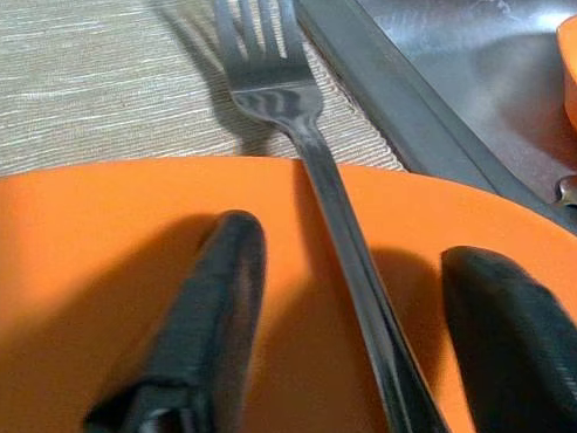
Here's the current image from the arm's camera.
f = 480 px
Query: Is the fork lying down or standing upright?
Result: Lying down
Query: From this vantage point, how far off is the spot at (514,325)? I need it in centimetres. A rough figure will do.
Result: 7 centimetres.
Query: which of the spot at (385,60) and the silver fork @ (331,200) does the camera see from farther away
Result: The spot at (385,60).
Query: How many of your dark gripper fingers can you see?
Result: Two gripper fingers are visible.
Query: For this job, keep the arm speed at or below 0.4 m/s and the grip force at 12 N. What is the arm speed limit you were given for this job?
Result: 0.4 m/s
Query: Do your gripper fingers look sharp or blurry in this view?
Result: They look blurry and out of focus.
